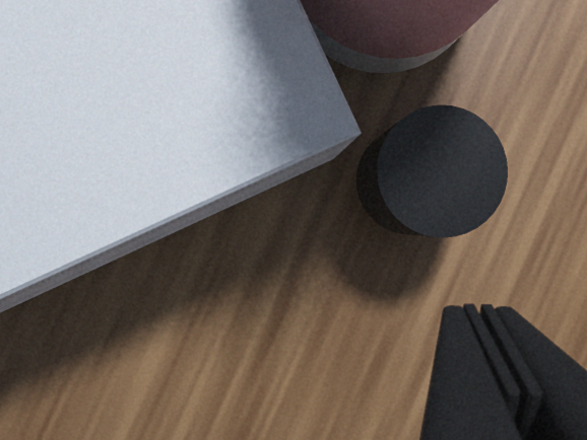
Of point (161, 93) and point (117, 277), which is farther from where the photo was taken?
point (117, 277)

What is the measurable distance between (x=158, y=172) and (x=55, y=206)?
0.021 metres

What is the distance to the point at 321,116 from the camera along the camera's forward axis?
0.111 metres

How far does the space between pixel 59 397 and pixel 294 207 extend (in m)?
0.086

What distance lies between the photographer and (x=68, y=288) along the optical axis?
0.157m

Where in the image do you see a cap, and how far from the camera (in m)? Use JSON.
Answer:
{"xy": [434, 173], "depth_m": 0.131}

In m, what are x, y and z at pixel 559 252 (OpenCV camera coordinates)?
(0.080, 0.010, 0.164)

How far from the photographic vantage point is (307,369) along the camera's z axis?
0.527ft

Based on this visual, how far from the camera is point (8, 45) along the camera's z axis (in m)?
0.108

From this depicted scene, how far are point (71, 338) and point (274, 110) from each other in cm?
9.4

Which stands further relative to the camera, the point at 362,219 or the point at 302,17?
the point at 362,219

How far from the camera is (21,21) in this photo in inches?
4.27

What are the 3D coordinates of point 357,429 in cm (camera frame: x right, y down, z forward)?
(1.9, 6.1, 16.1)

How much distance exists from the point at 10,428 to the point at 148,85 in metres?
0.110

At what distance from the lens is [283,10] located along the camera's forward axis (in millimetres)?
111

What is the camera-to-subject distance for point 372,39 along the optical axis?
0.441 ft

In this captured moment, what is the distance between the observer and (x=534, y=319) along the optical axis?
0.164 m

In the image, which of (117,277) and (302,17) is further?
(117,277)
